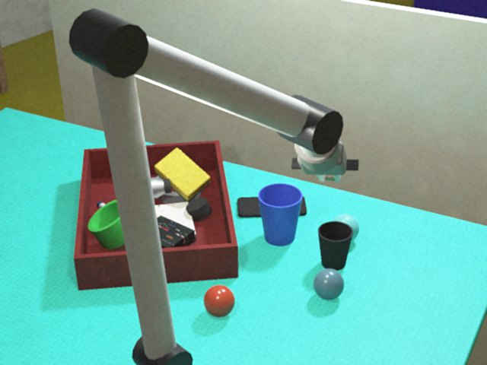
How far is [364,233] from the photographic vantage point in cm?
172.7

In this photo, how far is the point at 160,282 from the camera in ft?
3.658

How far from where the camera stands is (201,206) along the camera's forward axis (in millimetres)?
1738

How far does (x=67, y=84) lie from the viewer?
2.415 meters

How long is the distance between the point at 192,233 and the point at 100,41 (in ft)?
2.626

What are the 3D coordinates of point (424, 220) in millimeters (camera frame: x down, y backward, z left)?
(78, -1763, -375)

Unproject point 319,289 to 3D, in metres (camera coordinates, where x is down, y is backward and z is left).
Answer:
(0.192, -1.526, -0.136)

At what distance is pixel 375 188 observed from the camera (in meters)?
2.114

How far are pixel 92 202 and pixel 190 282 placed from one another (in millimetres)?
352

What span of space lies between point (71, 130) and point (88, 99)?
31.4cm

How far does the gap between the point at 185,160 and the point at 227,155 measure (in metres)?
0.474

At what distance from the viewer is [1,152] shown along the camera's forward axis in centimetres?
202.1

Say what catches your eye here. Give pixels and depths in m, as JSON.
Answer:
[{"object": "cap", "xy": [198, 209], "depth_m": 1.736}]

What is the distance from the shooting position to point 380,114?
2004 millimetres

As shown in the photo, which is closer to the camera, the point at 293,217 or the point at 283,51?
the point at 293,217

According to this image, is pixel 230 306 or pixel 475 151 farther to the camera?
pixel 475 151

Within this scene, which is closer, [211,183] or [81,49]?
[81,49]

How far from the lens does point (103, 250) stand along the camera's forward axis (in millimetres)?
1683
